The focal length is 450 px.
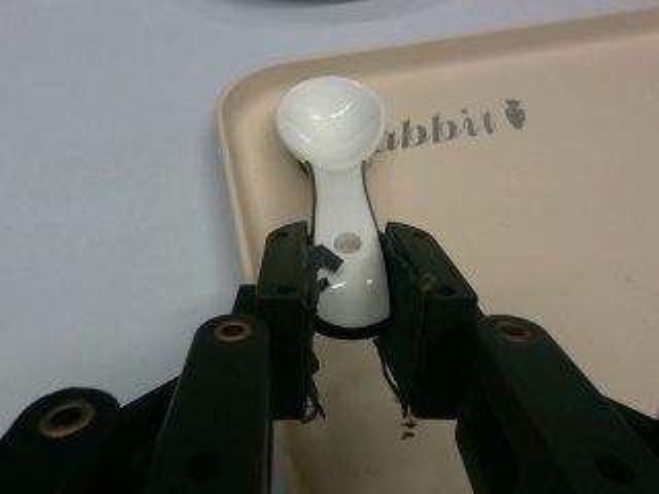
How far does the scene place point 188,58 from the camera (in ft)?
0.751

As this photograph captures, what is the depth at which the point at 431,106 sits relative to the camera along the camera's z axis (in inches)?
7.85

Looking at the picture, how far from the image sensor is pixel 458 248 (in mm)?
155

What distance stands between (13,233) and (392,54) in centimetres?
17.6

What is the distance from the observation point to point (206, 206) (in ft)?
0.549

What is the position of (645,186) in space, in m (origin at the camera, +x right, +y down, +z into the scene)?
(0.119, -0.023, 0.174)

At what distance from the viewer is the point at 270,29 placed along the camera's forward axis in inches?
9.67

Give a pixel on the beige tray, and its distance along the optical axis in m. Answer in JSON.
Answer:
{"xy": [590, 258], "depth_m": 0.154}

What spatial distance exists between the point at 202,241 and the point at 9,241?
7.2cm

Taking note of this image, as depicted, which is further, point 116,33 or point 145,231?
point 116,33

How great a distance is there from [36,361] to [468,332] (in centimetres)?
12.5

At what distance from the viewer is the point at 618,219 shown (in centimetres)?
16.5

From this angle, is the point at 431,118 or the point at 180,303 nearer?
the point at 180,303

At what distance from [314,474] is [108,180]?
0.445 ft

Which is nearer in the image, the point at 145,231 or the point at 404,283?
the point at 404,283

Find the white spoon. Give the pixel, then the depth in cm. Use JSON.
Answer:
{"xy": [336, 186], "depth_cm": 14.3}

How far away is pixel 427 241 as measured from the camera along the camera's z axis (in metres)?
0.099

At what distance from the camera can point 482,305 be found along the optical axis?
14.2 centimetres

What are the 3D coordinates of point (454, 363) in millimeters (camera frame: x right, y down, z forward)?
(22, 21, 81)
